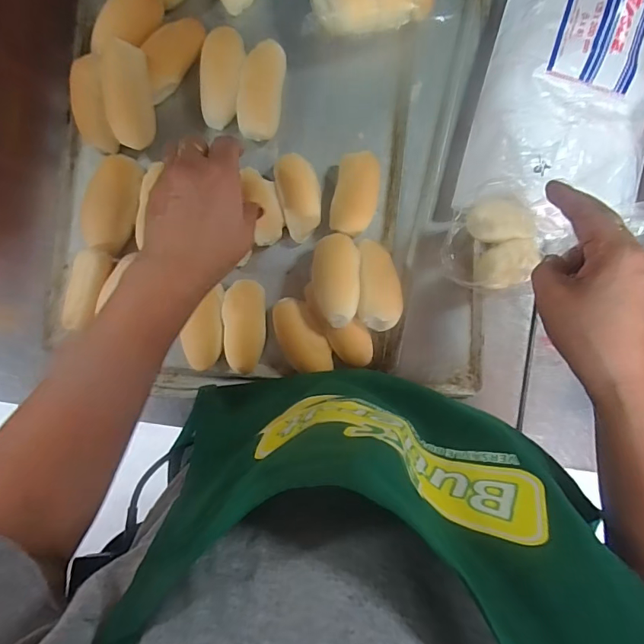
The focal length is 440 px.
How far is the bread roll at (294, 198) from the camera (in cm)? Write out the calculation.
Opposite edges: (287, 154), (309, 237)
Actual size ≈ 8.3 cm
Size in pixels = sqrt((309 - 287)^2 + (237 - 154)^2) = 86 px
Depth = focal length * actual size / size in pixels = 440 * 8.3 / 86 = 42.5 cm
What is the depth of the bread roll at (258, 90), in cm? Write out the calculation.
Opposite edges: (267, 39), (255, 141)
Actual size ≈ 9.8 cm
Size in pixels = sqrt((267 - 255)^2 + (141 - 39)^2) = 103 px
Depth = focal length * actual size / size in pixels = 440 * 9.8 / 103 = 41.9 cm
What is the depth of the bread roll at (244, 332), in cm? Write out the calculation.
Opposite edges: (244, 279), (243, 375)
Actual size ≈ 9.2 cm
Size in pixels = sqrt((244 - 243)^2 + (375 - 279)^2) = 96 px
Depth = focal length * actual size / size in pixels = 440 * 9.2 / 96 = 42.2 cm
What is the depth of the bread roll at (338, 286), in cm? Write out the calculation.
Opposite edges: (335, 233), (335, 328)
Actual size ≈ 8.6 cm
Size in pixels = 328 - 233 = 95 px
Depth = focal length * actual size / size in pixels = 440 * 8.6 / 95 = 39.8 cm
